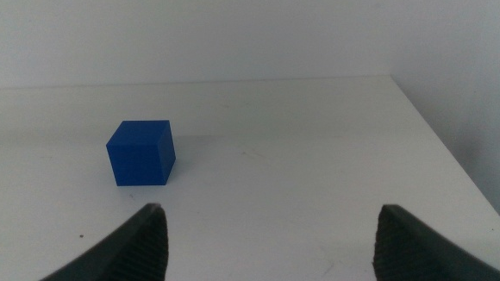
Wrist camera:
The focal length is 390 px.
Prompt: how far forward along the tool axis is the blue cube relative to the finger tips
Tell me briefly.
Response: About 26 cm.

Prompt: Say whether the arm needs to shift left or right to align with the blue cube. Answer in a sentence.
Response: For the blue cube, it's left.

